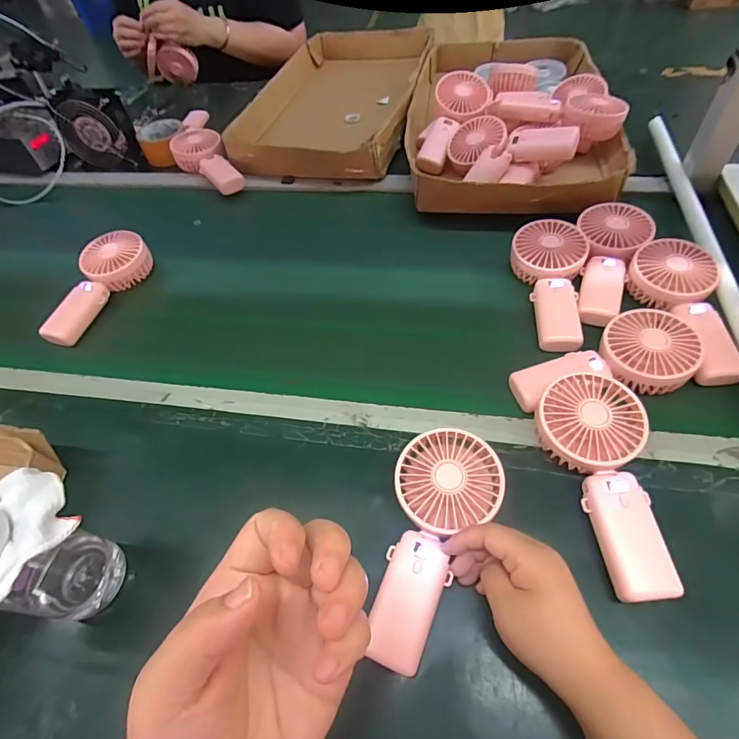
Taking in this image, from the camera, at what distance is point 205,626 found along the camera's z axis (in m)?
0.156

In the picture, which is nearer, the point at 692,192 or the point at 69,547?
the point at 69,547

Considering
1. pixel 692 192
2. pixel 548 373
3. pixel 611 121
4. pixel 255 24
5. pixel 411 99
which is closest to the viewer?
pixel 548 373

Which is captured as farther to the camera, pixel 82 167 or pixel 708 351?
pixel 82 167

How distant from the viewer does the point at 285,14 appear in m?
1.025

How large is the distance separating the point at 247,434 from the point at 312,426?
0.066 m

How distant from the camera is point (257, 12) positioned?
1.016 m

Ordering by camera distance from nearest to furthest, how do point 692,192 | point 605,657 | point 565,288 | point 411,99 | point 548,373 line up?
point 605,657 < point 548,373 < point 565,288 < point 692,192 < point 411,99

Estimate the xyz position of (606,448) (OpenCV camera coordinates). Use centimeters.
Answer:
(19.8, 6.6, 36.6)

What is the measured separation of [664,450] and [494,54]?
2.785ft

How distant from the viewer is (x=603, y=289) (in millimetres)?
501

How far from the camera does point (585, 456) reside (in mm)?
365

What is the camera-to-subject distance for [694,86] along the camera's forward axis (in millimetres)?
781

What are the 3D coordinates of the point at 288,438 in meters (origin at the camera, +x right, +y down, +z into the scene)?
(-0.081, 0.070, 0.441)

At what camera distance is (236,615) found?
158mm

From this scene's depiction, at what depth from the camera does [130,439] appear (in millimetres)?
464

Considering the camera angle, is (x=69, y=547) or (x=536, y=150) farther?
(x=536, y=150)

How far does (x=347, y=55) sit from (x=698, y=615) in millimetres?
1144

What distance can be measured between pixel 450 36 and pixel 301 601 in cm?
192.5

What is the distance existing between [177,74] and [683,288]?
3.634 feet

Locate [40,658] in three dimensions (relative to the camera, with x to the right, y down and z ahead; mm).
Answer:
(-265, 233, 353)

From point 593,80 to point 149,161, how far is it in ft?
2.559

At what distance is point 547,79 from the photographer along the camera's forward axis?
843 mm
